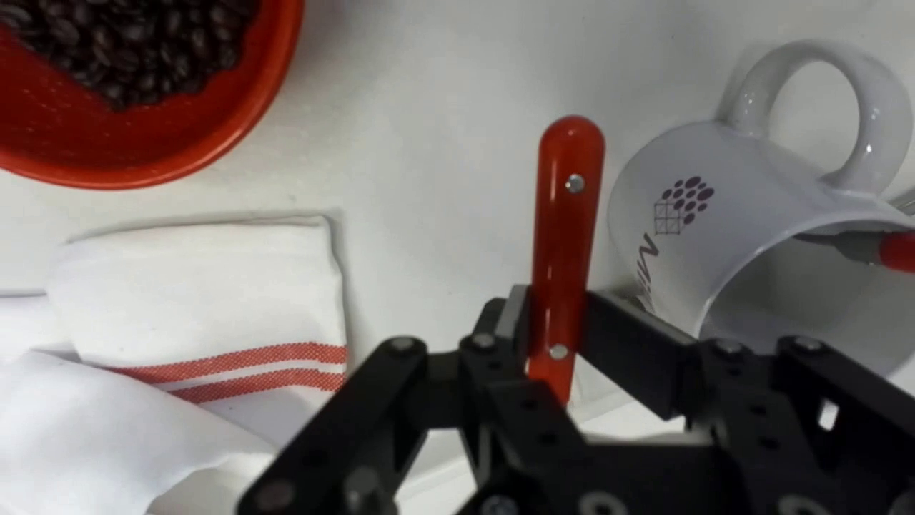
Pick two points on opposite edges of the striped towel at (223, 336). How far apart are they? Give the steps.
Actual span: about 14.0 cm
Edges: (72, 345), (345, 329)
Span in the image = sqrt((345 - 72)^2 + (345 - 329)^2) = 273 px
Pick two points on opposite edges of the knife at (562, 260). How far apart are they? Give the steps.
Actual span: about 1.7 cm
Edges: (532, 258), (590, 262)
Span in the image = sqrt((590 - 532)^2 + (262 - 258)^2) = 58 px
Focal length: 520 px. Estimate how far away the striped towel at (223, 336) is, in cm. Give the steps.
Distance = focal length * actual span / span in the image = 520 * 14.0 / 273 = 26.7 cm
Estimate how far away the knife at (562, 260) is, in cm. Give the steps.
Distance = focal length * actual span / span in the image = 520 * 1.7 / 58 = 15.2 cm
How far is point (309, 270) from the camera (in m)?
0.26
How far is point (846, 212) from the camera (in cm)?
15.5
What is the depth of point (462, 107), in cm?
23.2
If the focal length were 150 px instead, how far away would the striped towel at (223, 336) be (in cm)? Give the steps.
Distance = focal length * actual span / span in the image = 150 * 14.0 / 273 = 7.7 cm
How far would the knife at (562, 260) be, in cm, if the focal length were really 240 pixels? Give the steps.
Distance = focal length * actual span / span in the image = 240 * 1.7 / 58 = 7.0 cm
